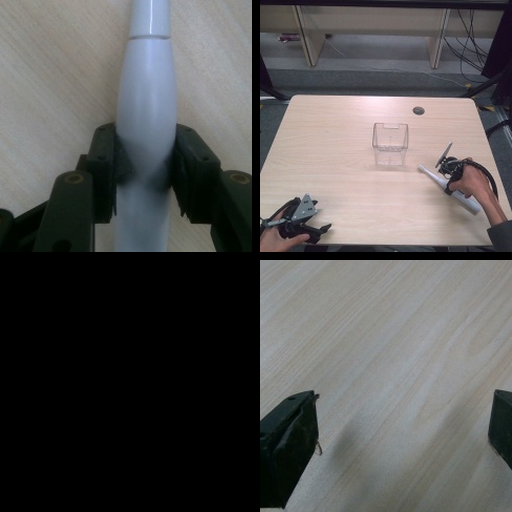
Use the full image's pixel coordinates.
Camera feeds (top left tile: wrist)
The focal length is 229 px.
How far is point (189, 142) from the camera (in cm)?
8.5
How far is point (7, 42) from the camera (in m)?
0.10
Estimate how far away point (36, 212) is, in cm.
6.6
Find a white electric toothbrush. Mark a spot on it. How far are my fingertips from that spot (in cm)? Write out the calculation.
Where the fingertips would meet: at (139, 139), depth ~ 11.2 cm
White electric toothbrush: at (146, 105), depth ~ 8.2 cm
Forward = object depth - fingertip depth = 8.2 - 11.2 = -3.0 cm
Right of the fingertips ~ 0.0 cm
Down from the fingertips ~ -1.4 cm
Straight-line distance = sqrt(forward**2 + right**2 + down**2) = sqrt((-3.0)**2 + 0.0**2 + (-1.4)**2) = 3.3 cm
